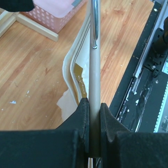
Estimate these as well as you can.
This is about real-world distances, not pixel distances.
How far from pixel (111, 123) is pixel (70, 64)?
=> 11.1 cm
Find the distance between pixel (45, 91) and pixel (96, 78).
=> 30.3 cm
Say the depth of pixel (20, 100).
=> 39.2 cm
By how much does the camera's distance to pixel (14, 86) exceed its distance to pixel (70, 64)?
=> 21.5 cm
Camera distance of pixel (96, 78)?
=> 13.1 cm
Distance of pixel (111, 123) from the lens?
=> 8.9 cm
is the camera less than 20 cm away from pixel (128, 71)
True or false?
=> false
How far off is pixel (45, 91) from whoever took this picture?
=> 41.0 cm
